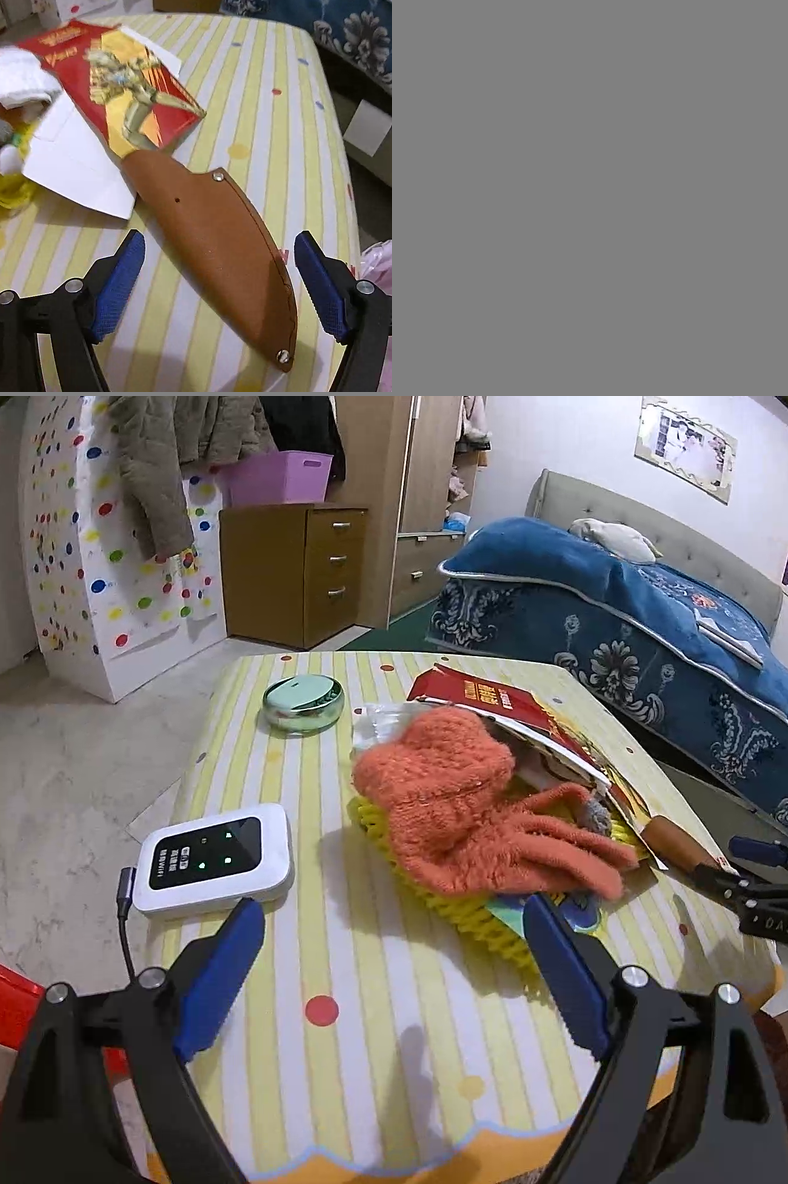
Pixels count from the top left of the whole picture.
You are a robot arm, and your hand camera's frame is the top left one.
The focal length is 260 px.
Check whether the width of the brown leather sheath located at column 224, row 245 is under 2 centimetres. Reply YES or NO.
NO
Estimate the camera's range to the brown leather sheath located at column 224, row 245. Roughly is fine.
Approx. 13 centimetres
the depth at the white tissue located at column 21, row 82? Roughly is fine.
Approx. 12 centimetres
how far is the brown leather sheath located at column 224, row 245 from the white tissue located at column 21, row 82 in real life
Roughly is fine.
Approx. 17 centimetres
